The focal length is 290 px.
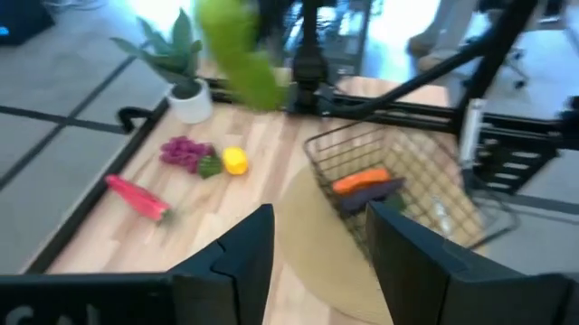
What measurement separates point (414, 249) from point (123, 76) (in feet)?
9.39

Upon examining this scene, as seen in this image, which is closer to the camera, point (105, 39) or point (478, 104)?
point (478, 104)

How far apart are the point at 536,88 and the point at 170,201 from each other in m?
2.73

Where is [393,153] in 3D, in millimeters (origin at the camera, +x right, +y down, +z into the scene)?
(230, -27, 667)

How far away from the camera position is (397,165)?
0.65 m

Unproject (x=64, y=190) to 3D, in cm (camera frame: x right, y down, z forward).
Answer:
(-132.0, 14.1, 168.0)

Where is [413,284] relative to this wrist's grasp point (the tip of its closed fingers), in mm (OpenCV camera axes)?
(20, 10, -38)

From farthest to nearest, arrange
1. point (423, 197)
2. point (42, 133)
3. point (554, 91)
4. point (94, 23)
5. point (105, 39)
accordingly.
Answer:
point (94, 23) > point (105, 39) > point (554, 91) > point (42, 133) > point (423, 197)

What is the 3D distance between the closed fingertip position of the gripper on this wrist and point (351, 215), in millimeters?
466

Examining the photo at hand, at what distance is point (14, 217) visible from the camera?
5.153 ft

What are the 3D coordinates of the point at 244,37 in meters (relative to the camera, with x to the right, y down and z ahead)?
(-0.031, -0.084, 0.191)

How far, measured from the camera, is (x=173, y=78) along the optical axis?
0.64 metres

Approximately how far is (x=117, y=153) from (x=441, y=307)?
74.9 cm

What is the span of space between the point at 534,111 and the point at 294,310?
7.898 ft

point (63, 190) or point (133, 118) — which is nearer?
point (133, 118)

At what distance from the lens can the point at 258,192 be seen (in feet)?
2.00

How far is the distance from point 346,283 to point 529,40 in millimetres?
3304

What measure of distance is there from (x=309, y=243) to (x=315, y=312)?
0.12m

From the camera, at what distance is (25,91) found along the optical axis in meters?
2.31

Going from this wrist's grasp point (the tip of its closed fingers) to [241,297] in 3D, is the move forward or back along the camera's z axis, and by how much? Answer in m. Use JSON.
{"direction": "back", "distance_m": 0.046}

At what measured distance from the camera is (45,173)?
176.2cm

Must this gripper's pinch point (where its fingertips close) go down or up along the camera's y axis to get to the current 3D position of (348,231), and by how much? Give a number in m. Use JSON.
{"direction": "down", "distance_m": 0.104}

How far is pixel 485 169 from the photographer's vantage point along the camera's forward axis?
761 millimetres

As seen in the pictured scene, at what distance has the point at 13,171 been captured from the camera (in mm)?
1771

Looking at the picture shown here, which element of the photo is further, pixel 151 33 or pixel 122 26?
pixel 122 26

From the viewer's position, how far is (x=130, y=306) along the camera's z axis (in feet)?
0.12

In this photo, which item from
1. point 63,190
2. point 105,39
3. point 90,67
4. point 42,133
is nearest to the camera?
point 63,190
